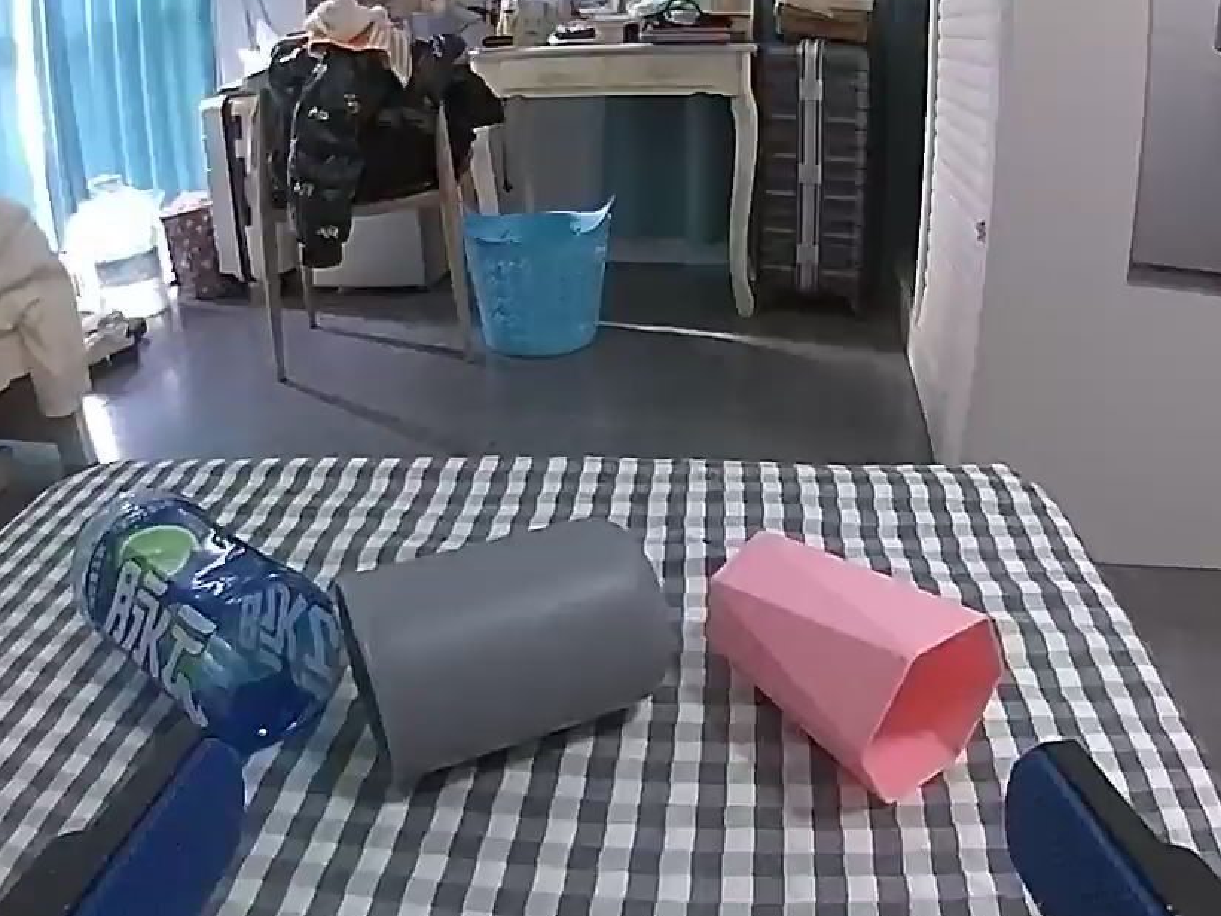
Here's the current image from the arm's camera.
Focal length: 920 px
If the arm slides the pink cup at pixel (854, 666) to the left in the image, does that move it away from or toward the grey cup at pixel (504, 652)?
toward
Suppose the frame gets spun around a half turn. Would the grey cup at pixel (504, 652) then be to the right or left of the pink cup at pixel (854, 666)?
right
